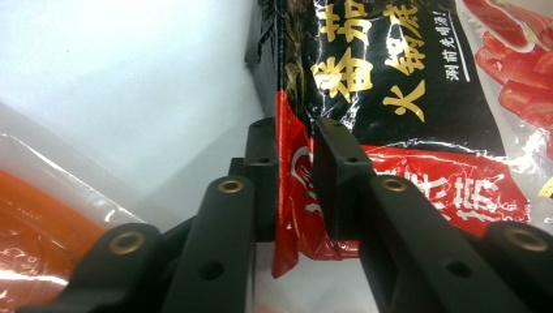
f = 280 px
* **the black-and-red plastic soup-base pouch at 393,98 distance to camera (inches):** 4.4
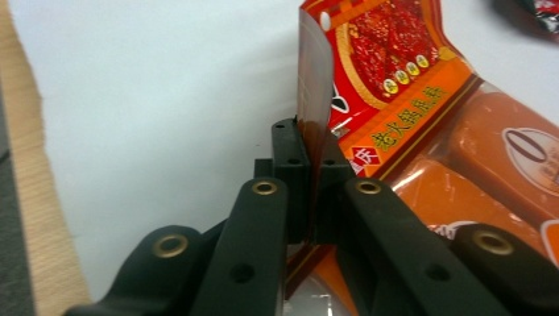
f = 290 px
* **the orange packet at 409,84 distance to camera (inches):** 5.8
